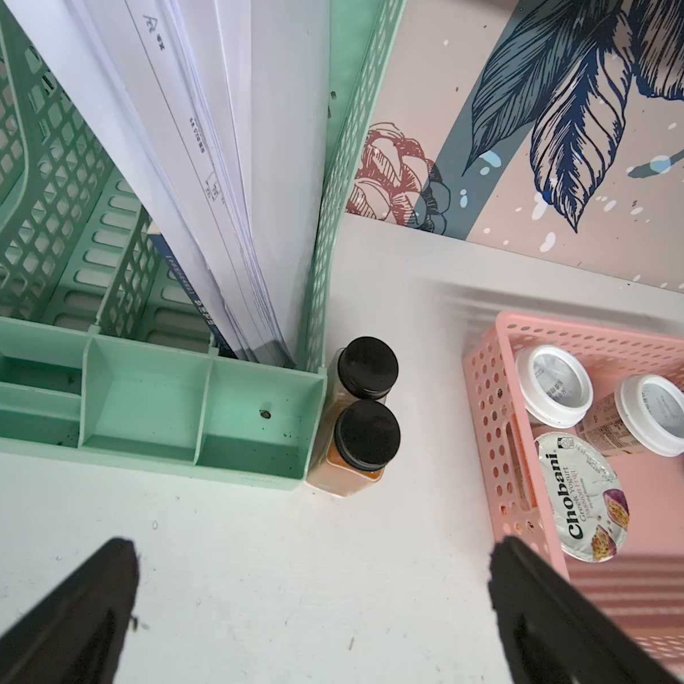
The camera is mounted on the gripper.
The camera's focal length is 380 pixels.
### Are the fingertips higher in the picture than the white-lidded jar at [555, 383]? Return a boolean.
False.

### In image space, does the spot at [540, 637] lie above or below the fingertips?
Below.

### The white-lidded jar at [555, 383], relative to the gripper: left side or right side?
Right.

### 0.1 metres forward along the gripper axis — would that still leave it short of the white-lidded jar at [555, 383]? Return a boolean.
True

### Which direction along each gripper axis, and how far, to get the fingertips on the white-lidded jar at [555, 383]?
Right: 0.219 metres, then down: 0.107 metres, then forward: 0.229 metres.

